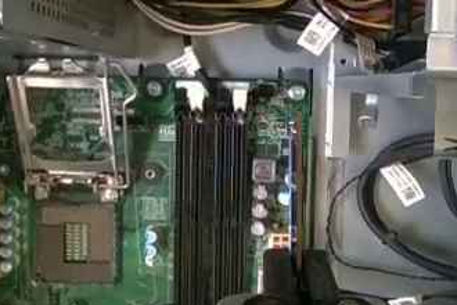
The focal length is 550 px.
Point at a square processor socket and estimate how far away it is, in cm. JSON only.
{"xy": [78, 239], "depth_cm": 28.2}
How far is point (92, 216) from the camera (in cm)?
28.0
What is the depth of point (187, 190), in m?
0.276
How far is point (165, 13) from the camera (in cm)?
26.9
